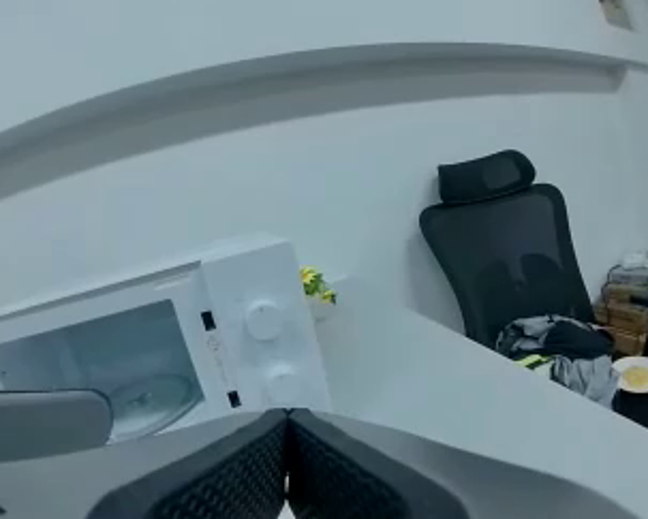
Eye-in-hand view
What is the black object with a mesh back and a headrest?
It is an office chair.
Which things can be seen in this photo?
The photo shows an open white microwave, yellow flowers, a black office chair, some clothes, a white plate, brown boxes and a black gripper.
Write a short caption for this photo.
Open microwave on a white counter
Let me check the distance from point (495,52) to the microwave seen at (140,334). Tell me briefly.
Looks like 150.7 centimetres.
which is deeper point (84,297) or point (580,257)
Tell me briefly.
It would be point (580,257).
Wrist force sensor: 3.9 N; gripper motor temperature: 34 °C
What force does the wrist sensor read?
3.9 N
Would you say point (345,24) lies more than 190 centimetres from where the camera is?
no
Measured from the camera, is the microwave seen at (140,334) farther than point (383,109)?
no
